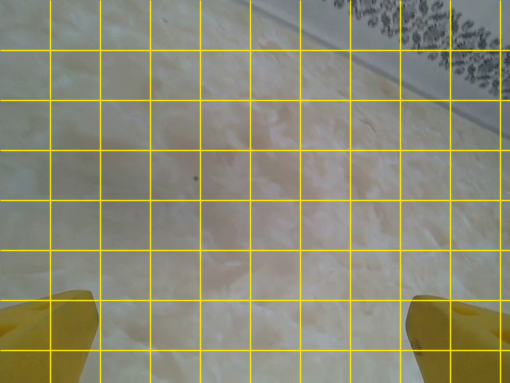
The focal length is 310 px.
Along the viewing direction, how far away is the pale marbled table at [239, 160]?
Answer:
about 30 cm
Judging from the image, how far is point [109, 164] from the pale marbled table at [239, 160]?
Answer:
about 12 cm
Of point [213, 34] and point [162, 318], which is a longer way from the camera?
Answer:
point [213, 34]
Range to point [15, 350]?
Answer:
about 6 cm
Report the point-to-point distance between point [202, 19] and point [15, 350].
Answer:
about 38 cm
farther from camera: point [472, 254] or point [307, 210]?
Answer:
point [472, 254]
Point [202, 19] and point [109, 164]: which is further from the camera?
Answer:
point [202, 19]
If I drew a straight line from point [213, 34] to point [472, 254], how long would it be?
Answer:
about 42 cm
